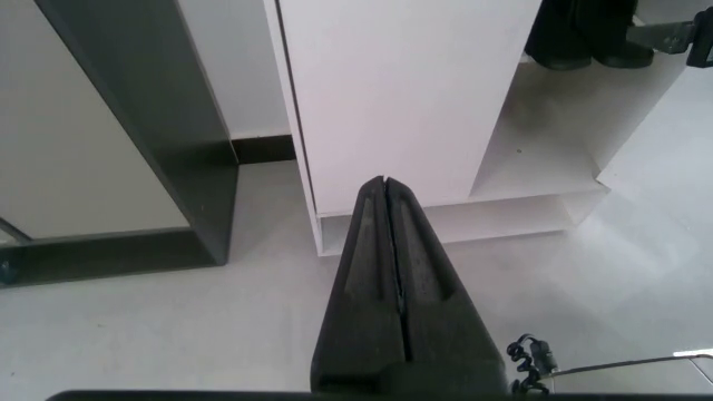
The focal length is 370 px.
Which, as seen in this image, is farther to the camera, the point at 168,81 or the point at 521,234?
the point at 521,234

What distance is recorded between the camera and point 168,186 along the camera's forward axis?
0.492 meters

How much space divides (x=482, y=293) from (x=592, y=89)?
38.9 centimetres

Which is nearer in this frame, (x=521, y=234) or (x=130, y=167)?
(x=130, y=167)

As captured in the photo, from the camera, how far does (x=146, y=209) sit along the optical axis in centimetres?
52.2

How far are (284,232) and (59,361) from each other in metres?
0.419

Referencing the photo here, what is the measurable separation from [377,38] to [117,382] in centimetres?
62.6

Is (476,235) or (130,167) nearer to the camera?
(130,167)

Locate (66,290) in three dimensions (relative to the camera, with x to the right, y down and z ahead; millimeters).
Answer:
(-524, 154, 654)

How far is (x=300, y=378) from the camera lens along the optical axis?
0.567 meters

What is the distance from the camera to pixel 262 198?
77.0 cm

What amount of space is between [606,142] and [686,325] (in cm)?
35.2

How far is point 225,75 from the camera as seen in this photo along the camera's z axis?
66.1cm

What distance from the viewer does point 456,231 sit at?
691 mm

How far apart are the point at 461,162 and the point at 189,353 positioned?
527mm

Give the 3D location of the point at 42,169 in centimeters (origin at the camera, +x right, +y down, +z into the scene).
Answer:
(-38.0, -4.3, 44.0)

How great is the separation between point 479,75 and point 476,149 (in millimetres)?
120

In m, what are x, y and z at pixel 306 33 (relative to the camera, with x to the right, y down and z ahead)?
(-0.047, -0.165, 0.349)

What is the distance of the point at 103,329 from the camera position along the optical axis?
2.026 feet

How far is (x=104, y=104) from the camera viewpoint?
0.379m

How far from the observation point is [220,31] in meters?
0.594
